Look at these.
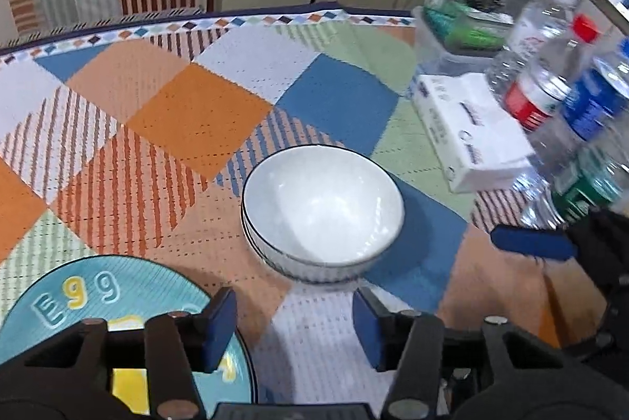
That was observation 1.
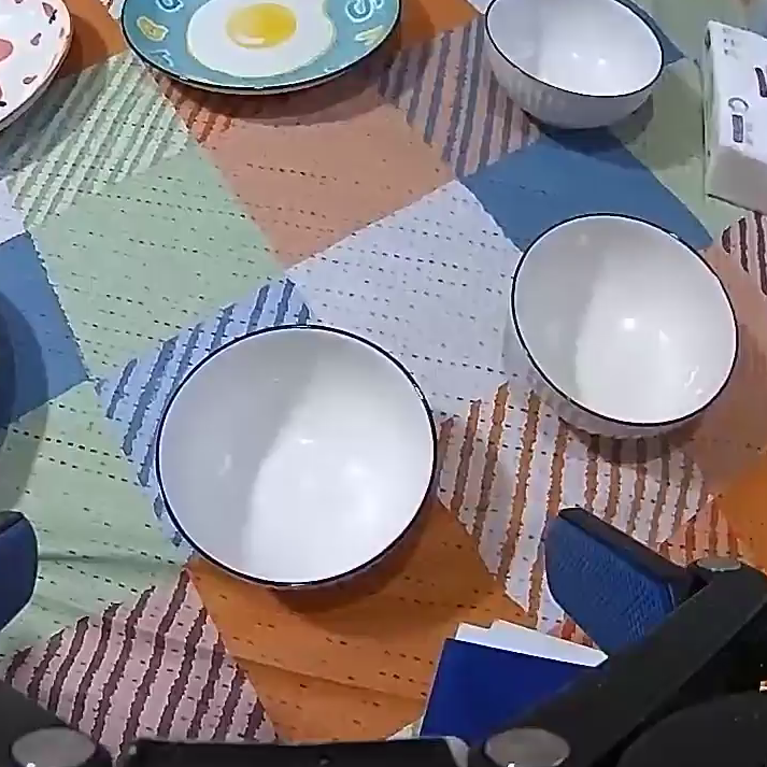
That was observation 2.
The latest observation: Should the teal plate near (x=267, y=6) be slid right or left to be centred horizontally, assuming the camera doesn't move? right
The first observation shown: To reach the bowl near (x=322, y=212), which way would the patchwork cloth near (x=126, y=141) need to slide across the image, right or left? right
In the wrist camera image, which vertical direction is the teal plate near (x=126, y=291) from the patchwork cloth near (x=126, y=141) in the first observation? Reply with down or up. down
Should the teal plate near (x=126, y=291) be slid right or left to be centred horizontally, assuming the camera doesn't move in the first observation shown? right
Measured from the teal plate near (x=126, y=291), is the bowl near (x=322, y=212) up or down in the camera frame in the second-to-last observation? up
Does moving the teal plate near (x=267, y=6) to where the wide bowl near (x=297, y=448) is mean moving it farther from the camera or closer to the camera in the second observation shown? closer
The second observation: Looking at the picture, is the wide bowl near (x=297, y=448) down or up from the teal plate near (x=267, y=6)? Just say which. down
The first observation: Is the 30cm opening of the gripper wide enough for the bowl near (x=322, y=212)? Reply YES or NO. YES
